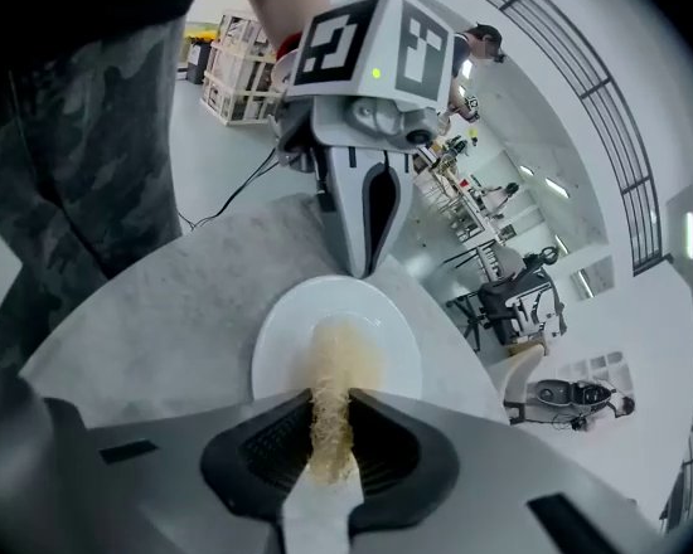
Where in the image can you see a plate?
[289, 359]
